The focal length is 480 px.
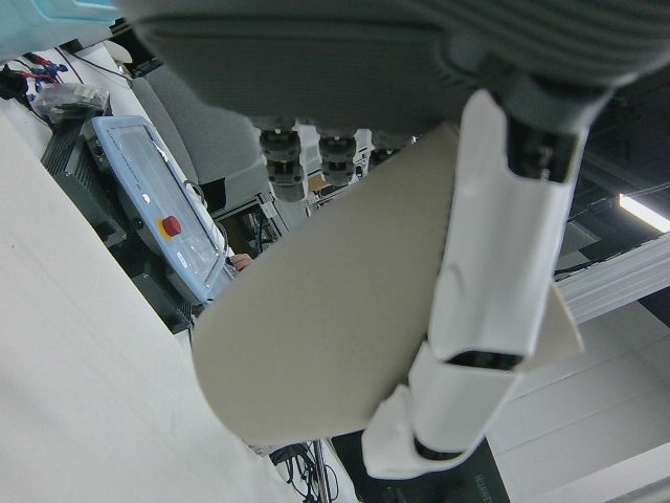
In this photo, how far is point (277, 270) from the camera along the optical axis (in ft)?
0.394

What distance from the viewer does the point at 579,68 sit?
2.46 inches

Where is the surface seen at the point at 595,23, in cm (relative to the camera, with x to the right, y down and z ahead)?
(3.2, -2.8, 5.9)

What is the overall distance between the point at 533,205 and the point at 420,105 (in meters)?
0.033

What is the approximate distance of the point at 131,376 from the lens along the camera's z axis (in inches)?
19.60

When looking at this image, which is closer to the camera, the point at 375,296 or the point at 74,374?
the point at 375,296

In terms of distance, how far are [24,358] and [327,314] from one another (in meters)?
0.360

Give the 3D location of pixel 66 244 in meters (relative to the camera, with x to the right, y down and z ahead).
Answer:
(-0.271, -0.005, 0.485)

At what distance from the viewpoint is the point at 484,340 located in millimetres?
85

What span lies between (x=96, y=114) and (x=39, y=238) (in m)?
0.332

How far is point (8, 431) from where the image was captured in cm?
33.4

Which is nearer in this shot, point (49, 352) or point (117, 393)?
point (49, 352)

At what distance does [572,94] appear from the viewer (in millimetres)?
68

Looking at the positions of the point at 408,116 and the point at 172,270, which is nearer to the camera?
the point at 408,116

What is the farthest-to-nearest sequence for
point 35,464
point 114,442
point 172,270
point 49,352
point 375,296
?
point 172,270, point 114,442, point 49,352, point 35,464, point 375,296

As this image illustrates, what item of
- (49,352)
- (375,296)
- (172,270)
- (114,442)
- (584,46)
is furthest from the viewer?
(172,270)

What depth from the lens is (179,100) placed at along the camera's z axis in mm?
1707

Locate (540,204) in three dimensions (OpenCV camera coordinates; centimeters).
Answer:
(3.2, -0.7, 7.5)

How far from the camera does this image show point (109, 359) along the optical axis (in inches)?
18.72

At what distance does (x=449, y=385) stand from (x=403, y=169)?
0.047 meters

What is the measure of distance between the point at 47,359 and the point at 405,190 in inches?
15.68

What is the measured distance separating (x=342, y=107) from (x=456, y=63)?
26 millimetres

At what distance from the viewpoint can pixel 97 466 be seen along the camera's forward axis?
40.1 cm
